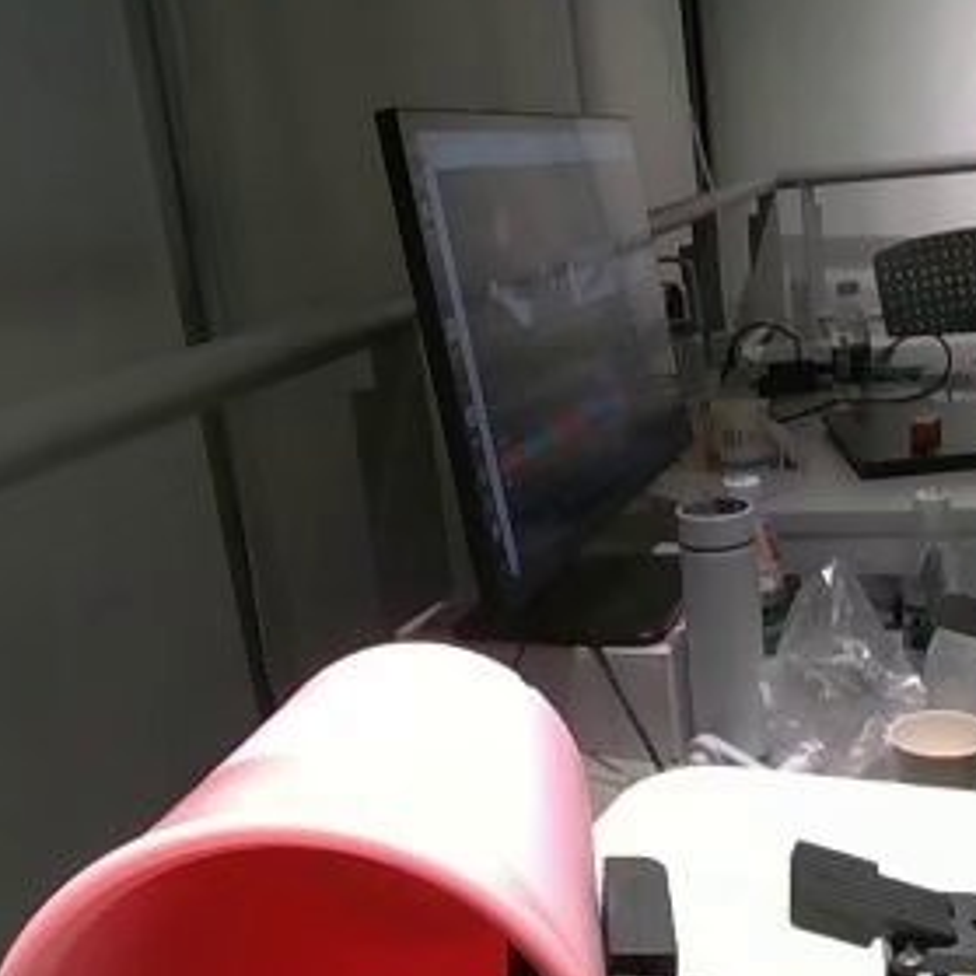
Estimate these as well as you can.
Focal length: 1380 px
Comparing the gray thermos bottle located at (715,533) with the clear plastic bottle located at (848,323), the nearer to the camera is the gray thermos bottle.
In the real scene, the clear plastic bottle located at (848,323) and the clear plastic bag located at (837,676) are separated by 140.2 cm, point to point.
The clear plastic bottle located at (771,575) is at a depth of 129.1 cm.
